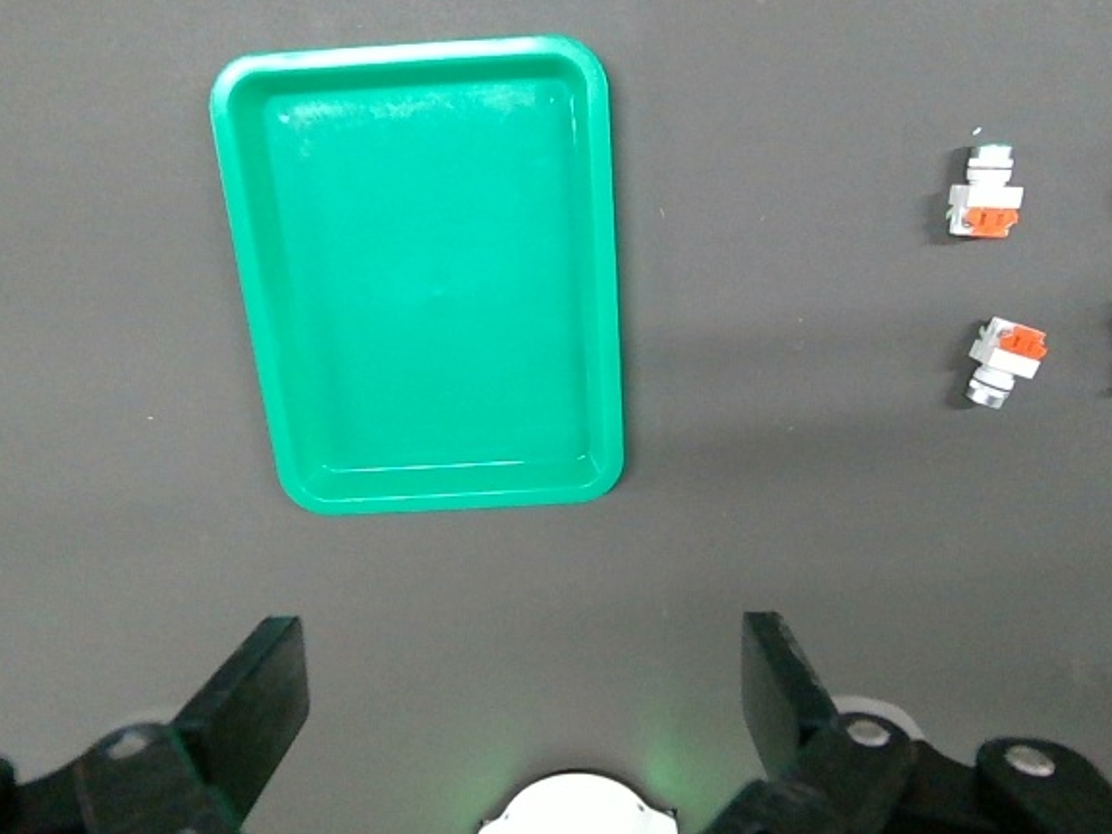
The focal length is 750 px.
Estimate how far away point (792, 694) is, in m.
0.117
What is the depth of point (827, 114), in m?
0.519
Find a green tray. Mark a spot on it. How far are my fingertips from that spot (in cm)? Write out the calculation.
Where the fingertips would meet: pixel (526, 663), depth ≈ 16.4 cm
Green tray: pixel (419, 197), depth ≈ 53.5 cm
Ahead = object depth - fingertip depth = 53.5 - 16.4 = 37.1 cm
Right of the fingertips ≈ -10.0 cm
Down from the fingertips ≈ -19.3 cm
Total distance = √(ahead² + right² + down²) = √(37.1² + (-10.0)² + (-19.3)²) = 43.0 cm
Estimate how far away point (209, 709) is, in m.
0.116
